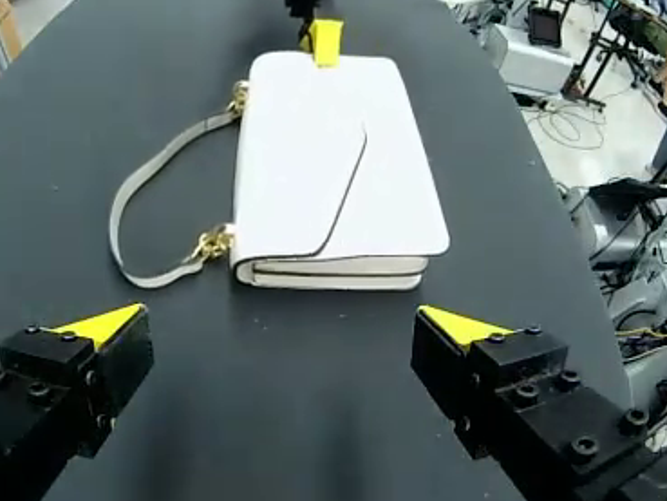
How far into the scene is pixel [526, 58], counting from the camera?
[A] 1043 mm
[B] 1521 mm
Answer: B
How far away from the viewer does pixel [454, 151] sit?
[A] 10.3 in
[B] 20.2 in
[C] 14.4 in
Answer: C
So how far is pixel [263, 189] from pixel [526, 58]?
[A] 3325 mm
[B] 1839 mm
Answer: B
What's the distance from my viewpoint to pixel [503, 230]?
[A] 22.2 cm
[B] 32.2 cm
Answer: B
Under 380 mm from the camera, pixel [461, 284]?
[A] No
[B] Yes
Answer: B
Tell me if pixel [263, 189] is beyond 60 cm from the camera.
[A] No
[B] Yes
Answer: A
